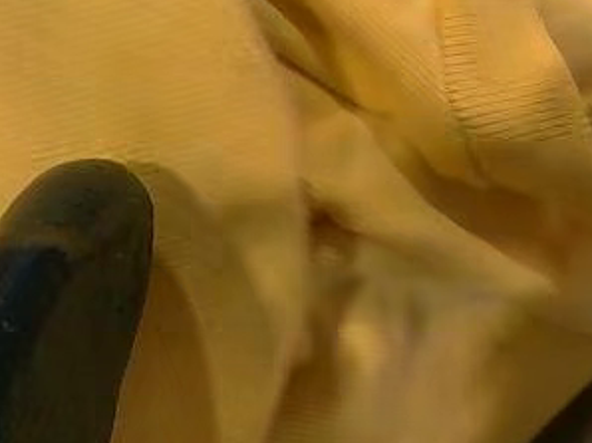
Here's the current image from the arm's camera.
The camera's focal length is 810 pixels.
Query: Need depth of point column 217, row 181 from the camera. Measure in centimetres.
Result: Roughly 10.9cm from the viewpoint.
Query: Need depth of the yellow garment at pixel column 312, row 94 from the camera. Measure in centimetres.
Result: Roughly 13.9cm from the viewpoint.
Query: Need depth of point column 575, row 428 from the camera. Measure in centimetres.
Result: Roughly 18.0cm from the viewpoint.
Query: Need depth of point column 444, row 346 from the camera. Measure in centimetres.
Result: Roughly 14.5cm from the viewpoint.
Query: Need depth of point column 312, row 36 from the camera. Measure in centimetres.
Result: Roughly 13.9cm from the viewpoint.
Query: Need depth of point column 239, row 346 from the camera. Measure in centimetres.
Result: Roughly 11.2cm from the viewpoint.
